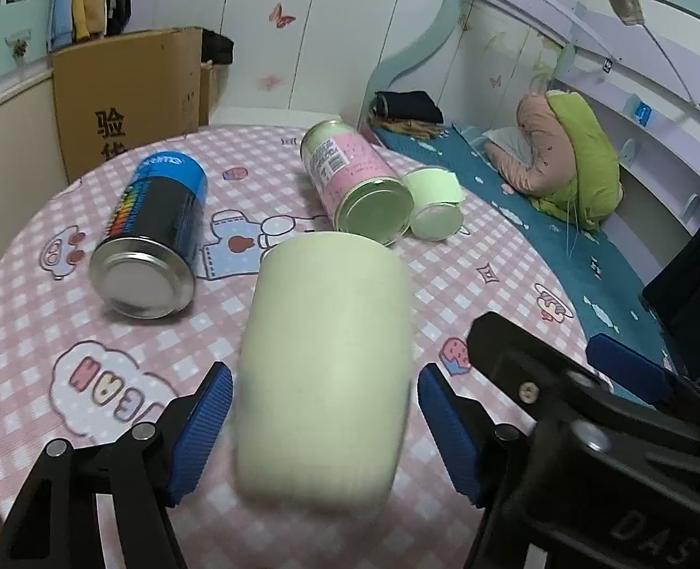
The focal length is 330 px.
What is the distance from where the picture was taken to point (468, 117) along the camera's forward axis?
5.540ft

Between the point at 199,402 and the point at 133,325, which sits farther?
the point at 133,325

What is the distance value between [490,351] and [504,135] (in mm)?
1682

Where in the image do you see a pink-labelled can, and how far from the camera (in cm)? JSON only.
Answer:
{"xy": [355, 183], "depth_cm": 23.1}

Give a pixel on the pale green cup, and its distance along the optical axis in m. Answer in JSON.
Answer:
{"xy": [323, 368], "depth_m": 0.098}

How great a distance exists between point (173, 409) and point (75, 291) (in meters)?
0.177

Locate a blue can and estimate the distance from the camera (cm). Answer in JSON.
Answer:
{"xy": [153, 241], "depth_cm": 14.2}

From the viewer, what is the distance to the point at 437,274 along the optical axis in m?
0.275

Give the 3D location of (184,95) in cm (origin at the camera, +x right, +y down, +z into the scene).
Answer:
(-50.4, -59.7, 80.2)

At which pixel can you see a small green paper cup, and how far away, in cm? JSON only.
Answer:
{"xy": [433, 202], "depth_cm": 27.1}

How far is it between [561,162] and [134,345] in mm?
1527

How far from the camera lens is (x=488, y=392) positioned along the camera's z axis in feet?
0.658

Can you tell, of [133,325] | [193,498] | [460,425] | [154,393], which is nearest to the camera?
[460,425]

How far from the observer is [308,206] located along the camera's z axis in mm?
302

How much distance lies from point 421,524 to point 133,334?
198 millimetres

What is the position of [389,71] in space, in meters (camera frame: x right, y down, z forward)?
(0.226, -1.089, 1.416)

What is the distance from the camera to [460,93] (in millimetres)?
1569

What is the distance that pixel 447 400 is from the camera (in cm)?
8.7

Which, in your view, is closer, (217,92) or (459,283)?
(459,283)

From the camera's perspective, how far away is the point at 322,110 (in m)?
1.548

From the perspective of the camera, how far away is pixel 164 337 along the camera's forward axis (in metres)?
0.173
